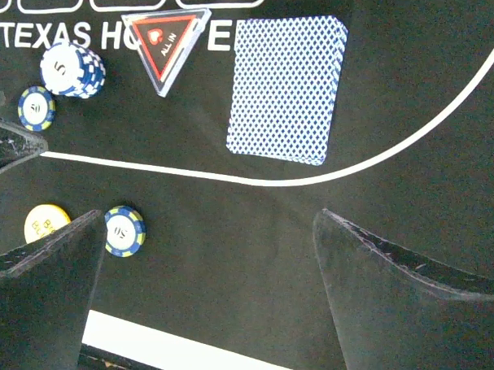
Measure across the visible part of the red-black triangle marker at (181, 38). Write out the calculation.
Physical size ≈ 5.3 cm
Endpoints: (141, 57), (204, 28)
Size in the image = √((204 − 141)² + (57 − 28)²) = 69 px
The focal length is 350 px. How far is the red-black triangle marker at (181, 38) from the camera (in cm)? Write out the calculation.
Depth = focal length × physical size / size in the image = 350 × 5.3 / 69 = 26.9 cm
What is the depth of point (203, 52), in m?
0.263
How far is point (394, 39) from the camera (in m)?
0.222
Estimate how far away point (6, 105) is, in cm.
32.6
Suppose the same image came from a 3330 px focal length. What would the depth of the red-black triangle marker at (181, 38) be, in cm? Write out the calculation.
Depth = focal length × physical size / size in the image = 3330 × 5.3 / 69 = 255.8 cm
